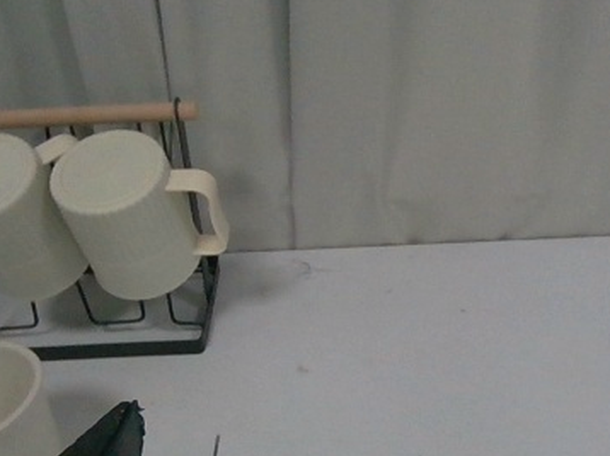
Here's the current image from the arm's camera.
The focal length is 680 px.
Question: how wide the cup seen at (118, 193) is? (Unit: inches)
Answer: 4 in

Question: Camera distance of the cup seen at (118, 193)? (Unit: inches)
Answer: 17 in

